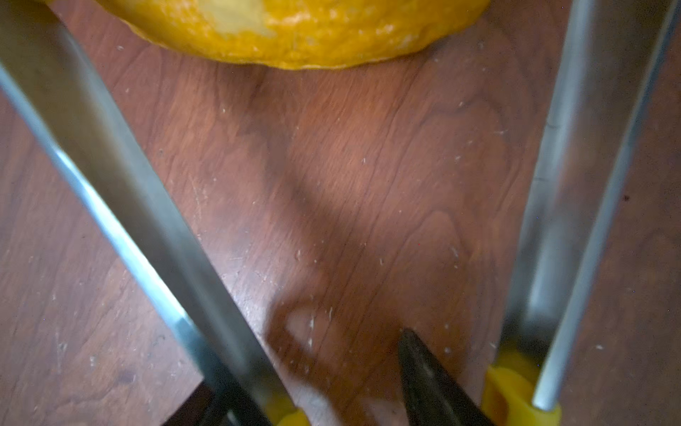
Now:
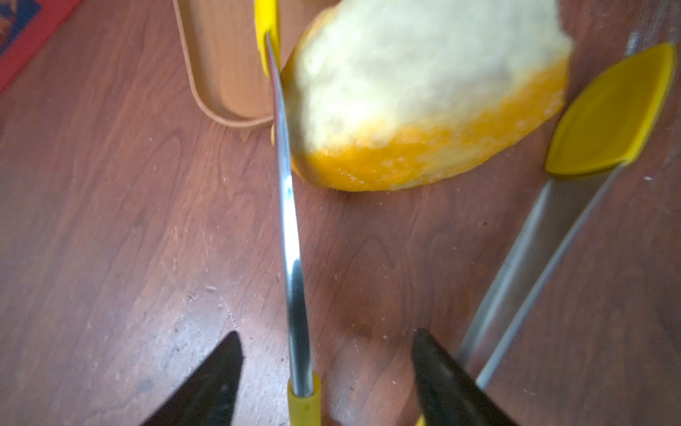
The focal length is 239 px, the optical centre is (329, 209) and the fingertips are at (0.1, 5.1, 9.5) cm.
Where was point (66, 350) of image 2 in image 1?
[29, 325]
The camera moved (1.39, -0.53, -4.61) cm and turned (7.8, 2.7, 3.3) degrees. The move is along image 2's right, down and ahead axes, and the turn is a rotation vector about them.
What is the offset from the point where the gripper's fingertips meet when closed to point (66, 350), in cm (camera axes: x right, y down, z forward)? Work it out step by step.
Match in image 1: (29, 325)
Lens distortion: small
Corrected for the turn = (29, 325) rotated by (-7.8, -2.7, -3.3) degrees = (-22, 399)
Disparity in x = -22 - 66 = -88 px
Pixels from centre = -22 - 329 = -351 px
Depth = (focal length * move right - pixels from centre * move ahead) / disparity = (239 * 1.39 - (-351) * (-4.61)) / (-88) = (332.21 - 1618.11) / (-88) = -1285.9 / (-88) = 14.6 cm
Right of the camera: about -16.1 cm
Down from the camera: about 8.1 cm
Offset = (right, down, depth) - fingertips = (-16.1, 8.1, 14.6) - (0.1, 5.1, 9.5) = (-16.2, 3.0, 5.1) cm
Is that point where the fingertips would close? no
